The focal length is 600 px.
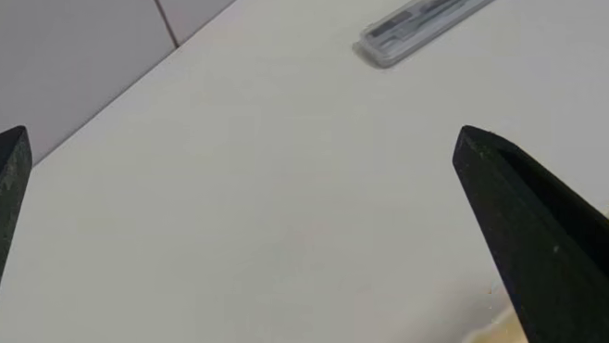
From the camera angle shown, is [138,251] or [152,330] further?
[138,251]

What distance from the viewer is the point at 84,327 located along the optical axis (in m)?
0.400

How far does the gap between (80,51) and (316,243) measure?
0.245 m

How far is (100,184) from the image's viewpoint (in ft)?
1.533

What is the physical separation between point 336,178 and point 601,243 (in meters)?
0.335

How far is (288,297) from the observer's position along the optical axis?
392mm

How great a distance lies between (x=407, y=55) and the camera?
485 mm

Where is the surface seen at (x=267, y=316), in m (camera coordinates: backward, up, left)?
(-0.387, -0.093, 0.025)

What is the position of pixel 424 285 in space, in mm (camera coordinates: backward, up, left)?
(-384, -69, -70)

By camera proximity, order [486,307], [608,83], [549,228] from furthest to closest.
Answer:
1. [608,83]
2. [486,307]
3. [549,228]

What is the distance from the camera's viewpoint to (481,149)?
12.4cm

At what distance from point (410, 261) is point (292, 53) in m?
0.209

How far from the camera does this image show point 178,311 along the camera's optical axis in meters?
0.397

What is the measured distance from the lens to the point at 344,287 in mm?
390

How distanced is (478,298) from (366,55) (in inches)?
8.36

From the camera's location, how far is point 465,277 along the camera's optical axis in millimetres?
383

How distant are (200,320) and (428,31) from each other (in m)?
0.278

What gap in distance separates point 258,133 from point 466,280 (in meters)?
0.183

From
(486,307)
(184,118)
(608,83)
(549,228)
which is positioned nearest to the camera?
(549,228)

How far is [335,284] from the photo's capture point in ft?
1.287

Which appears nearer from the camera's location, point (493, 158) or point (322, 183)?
point (493, 158)

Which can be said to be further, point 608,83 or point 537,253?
point 608,83

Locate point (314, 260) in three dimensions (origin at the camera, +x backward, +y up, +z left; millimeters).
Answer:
(-403, -59, -4)
